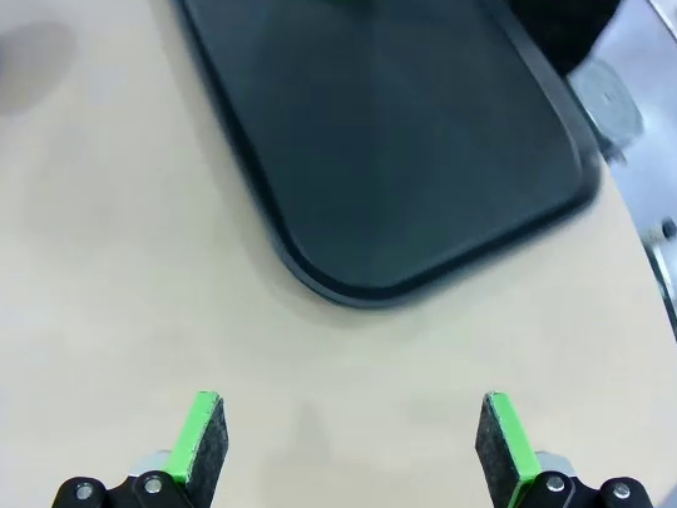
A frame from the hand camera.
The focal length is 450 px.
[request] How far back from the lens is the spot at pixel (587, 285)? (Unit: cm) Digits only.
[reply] 30
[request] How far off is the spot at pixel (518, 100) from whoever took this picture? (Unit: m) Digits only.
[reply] 0.32
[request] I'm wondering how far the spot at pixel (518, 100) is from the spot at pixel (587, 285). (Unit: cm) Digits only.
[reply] 15
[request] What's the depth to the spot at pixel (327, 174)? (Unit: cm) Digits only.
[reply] 26
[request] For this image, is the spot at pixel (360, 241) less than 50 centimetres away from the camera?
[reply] yes
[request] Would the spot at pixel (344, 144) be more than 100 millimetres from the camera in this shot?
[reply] yes
